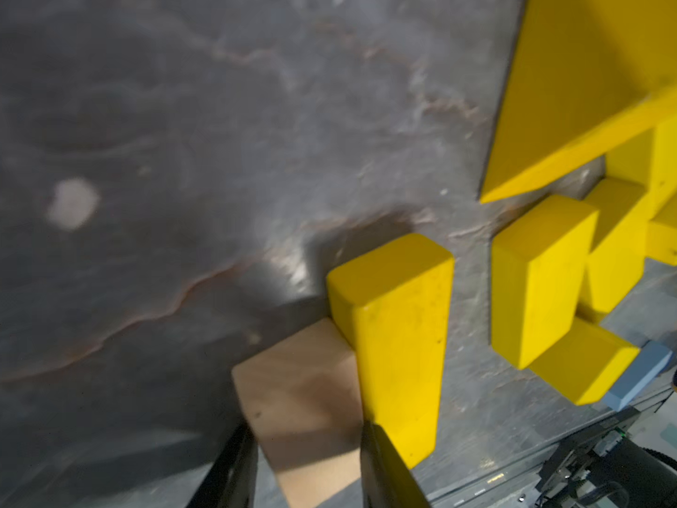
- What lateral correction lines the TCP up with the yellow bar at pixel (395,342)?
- right: 0.023 m
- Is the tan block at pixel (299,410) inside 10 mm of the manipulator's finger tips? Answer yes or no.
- no
